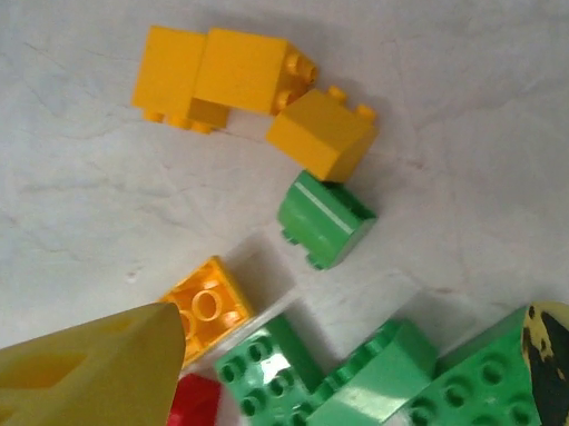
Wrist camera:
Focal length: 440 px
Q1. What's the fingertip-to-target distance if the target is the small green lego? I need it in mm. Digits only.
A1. 78

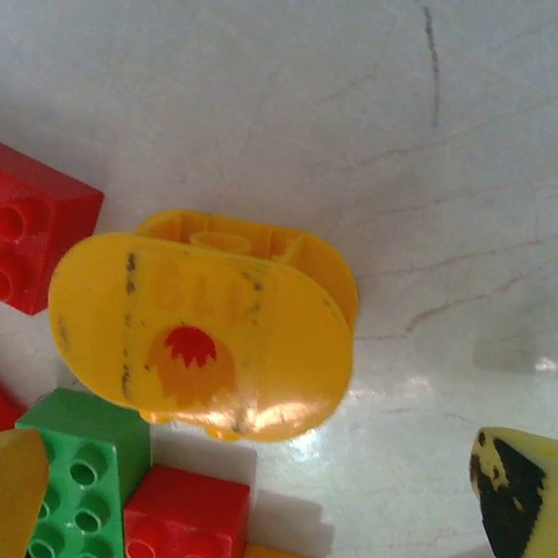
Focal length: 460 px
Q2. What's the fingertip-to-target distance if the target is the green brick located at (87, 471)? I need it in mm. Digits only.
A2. 59

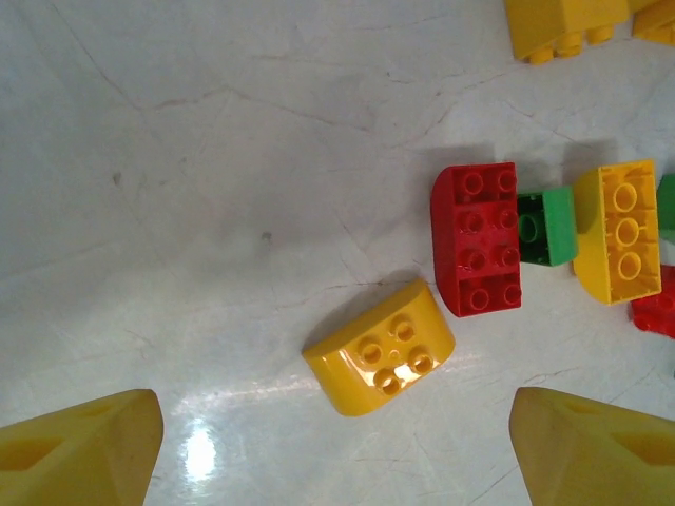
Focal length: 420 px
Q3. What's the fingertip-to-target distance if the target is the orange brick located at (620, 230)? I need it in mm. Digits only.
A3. 175

